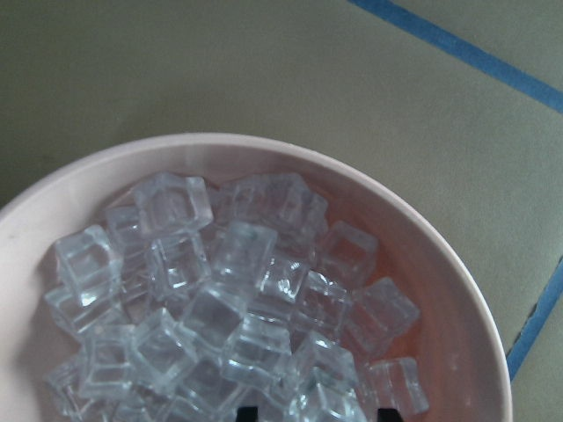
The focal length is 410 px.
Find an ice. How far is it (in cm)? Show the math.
Pixel: (89, 268)
Endpoints: (70, 234), (107, 295)
Apparent size = √((107 - 70)² + (295 - 234)²) = 71 px
Actual size ≈ 3.0 cm
Distance = focal length × actual size / apparent size = 410 × 3.0 / 71 = 17.3 cm
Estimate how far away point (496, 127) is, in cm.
22.6
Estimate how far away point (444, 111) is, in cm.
22.5
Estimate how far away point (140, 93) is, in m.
0.223
